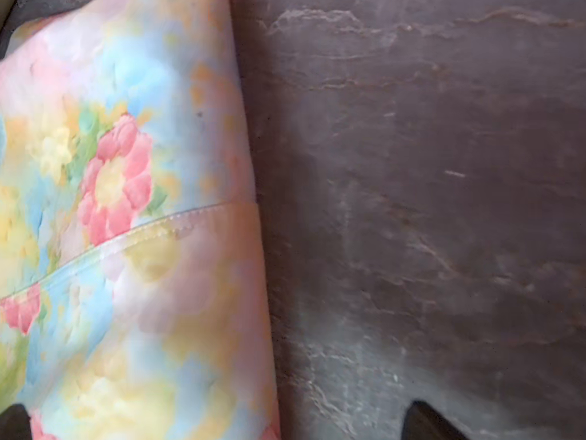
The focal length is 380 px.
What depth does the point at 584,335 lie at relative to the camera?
0.14 metres

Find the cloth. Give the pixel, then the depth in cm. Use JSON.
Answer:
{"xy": [131, 292], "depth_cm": 12.5}

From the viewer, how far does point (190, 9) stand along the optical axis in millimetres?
147

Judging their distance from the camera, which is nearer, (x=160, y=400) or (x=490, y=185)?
(x=160, y=400)

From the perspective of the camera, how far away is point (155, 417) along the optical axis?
0.386 feet

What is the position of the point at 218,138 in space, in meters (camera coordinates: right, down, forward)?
(-0.028, -0.028, 0.140)

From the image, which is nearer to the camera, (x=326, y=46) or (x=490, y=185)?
(x=490, y=185)

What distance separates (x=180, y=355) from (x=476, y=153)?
0.12 meters

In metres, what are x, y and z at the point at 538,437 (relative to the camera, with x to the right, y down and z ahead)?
(0.072, 0.062, 0.138)

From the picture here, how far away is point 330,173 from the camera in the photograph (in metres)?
0.17

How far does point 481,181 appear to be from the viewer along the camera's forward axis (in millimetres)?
154

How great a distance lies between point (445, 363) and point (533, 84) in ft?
0.31

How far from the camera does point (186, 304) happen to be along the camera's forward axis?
4.85 inches

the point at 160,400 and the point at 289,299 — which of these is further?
the point at 289,299

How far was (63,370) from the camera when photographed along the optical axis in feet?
0.43

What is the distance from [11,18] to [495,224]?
0.33 metres

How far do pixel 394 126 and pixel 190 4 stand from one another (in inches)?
3.68

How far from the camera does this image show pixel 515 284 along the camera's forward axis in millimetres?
146
